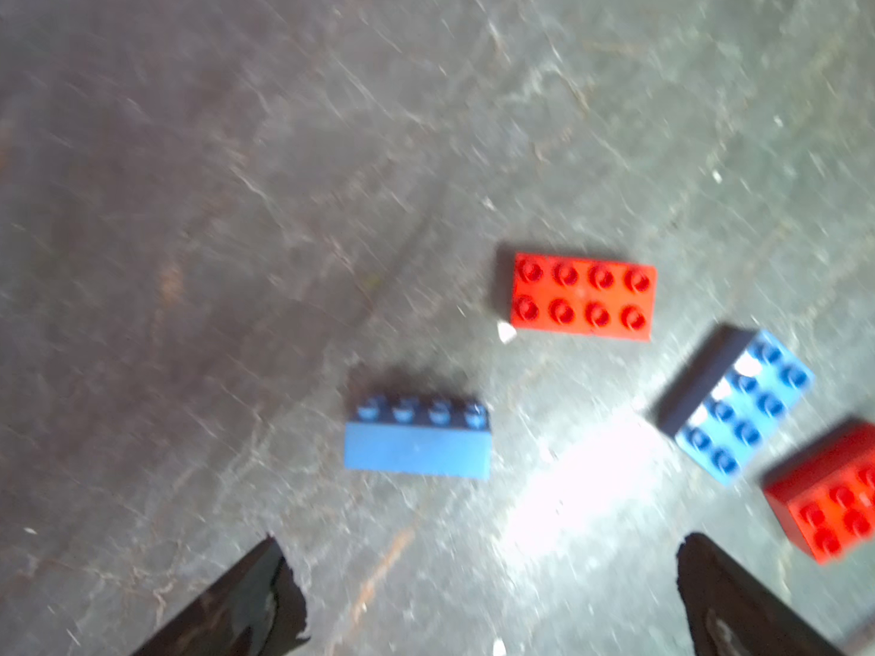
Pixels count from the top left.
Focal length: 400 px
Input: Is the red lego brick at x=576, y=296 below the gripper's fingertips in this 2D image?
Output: No.
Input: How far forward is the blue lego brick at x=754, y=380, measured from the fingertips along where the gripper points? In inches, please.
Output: 3.6 in.
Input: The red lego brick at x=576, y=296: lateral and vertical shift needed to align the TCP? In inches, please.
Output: Right: 1.7 in and up: 0.7 in.
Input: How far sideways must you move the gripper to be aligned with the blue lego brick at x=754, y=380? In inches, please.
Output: Right: 4.9 in.
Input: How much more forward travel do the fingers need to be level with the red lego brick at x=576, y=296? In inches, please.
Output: 4.2 in.
